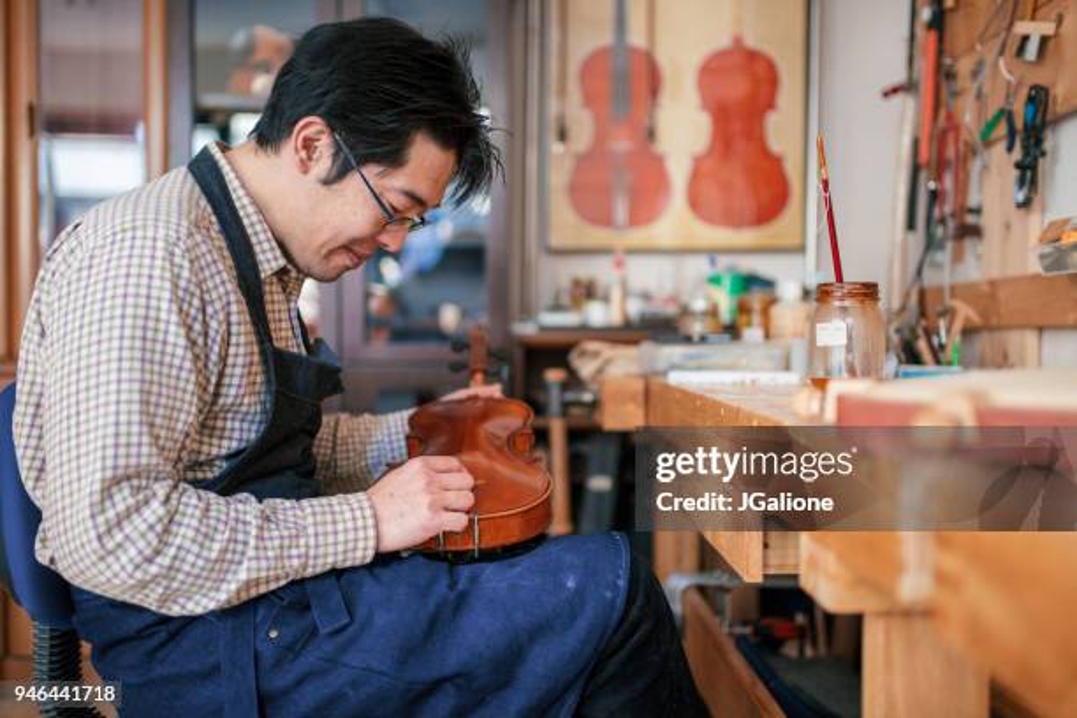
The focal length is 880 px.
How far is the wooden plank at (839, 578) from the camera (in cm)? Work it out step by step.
Edges: (802, 533), (900, 610)
Real span across the view ≈ 10.1 cm
Apparent span = √((900 − 802)² + (610 − 533)²) = 125 px
Depth = focal length × real span ÷ apparent span = 880 × 10.1 ÷ 125 = 71.1 cm
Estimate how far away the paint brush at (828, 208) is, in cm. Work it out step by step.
Edges: (817, 134), (838, 283)
Real span across the view ≈ 20.2 cm
Apparent span = √((838 − 817)² + (283 − 134)²) = 150 px
Depth = focal length × real span ÷ apparent span = 880 × 20.2 ÷ 150 = 118.5 cm
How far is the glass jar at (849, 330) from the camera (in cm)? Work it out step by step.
Edges: (849, 281), (849, 379)
Real span across the view ≈ 13.5 cm
Apparent span = 379 − 281 = 98 px
Depth = focal length × real span ÷ apparent span = 880 × 13.5 ÷ 98 = 121.2 cm
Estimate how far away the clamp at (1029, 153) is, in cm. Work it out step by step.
Edges: (1040, 84), (1022, 209)
Real span across the view ≈ 25.8 cm
Apparent span = √((1040 − 1022)² + (209 − 84)²) = 126 px
Depth = focal length × real span ÷ apparent span = 880 × 25.8 ÷ 126 = 180.2 cm
